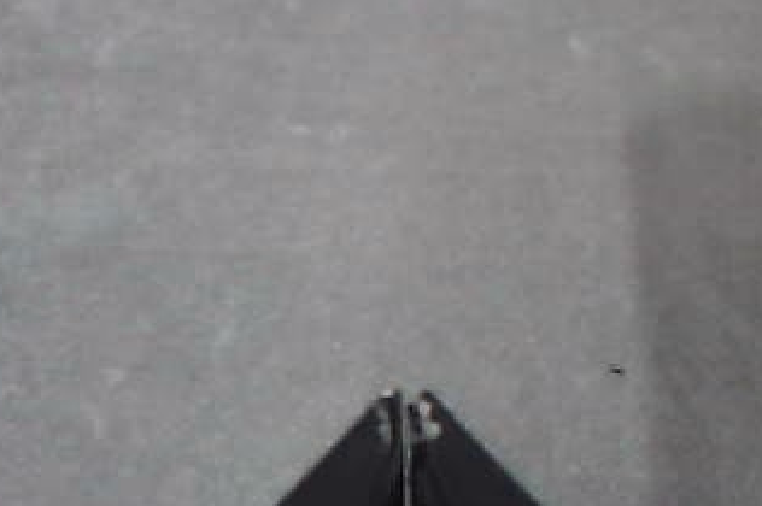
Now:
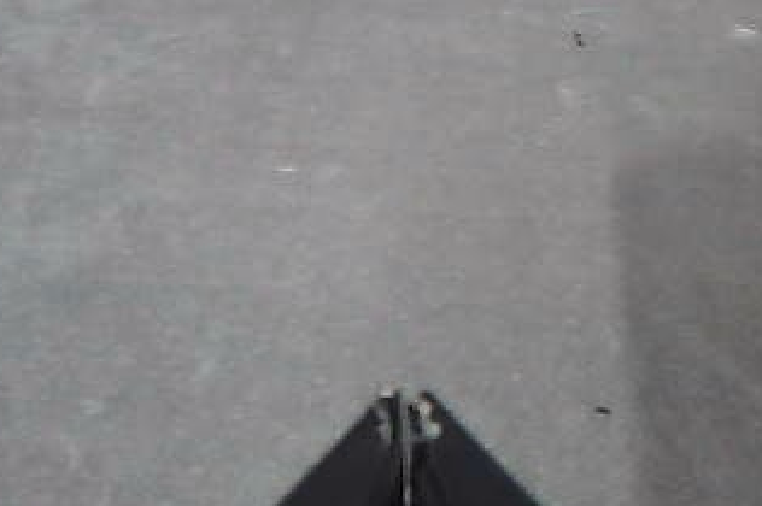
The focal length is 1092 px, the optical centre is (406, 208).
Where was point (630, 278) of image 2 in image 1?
[643, 236]
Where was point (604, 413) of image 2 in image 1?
[618, 373]
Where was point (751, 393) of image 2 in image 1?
out of view
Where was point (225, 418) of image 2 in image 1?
[245, 384]
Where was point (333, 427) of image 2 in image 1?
[352, 392]
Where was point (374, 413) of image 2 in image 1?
on the gripper
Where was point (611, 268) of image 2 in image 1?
[624, 226]
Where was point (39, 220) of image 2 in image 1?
[55, 187]
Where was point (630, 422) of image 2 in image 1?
[644, 383]
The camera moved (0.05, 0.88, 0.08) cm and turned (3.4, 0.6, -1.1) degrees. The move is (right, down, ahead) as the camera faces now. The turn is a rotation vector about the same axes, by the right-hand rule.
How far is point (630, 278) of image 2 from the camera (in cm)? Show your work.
In image 1: (643, 236)
Lens distortion: small
Without the rotation = (643, 236) rotated by (-3.4, -0.6, 1.1) degrees = (631, 305)
Parallax in y = 305 − 278 = 27 px
Pixels from centre = 305 − 208 = 97 px
Depth = (focal length × move down − pixels from centre × move ahead) ÷ parallax = (1092 × 0.88 − 97 × 0.08) ÷ 27 = (960.96 − 7.76) ÷ 27 = 953.2 ÷ 27 = 35.3 cm
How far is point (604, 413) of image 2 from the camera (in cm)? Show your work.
In image 1: (618, 373)
Lens distortion: small
Without the rotation = (618, 373) rotated by (-3.4, -0.6, 1.1) degrees = (605, 444)
Parallax in y = 444 − 413 = 31 px
Pixels from centre = 444 − 208 = 236 px
Depth = (focal length × move down − pixels from centre × move ahead) ÷ parallax = (1092 × 0.88 − 236 × 0.08) ÷ 31 = (960.96 − 18.88) ÷ 31 = 942.08 ÷ 31 = 30.4 cm
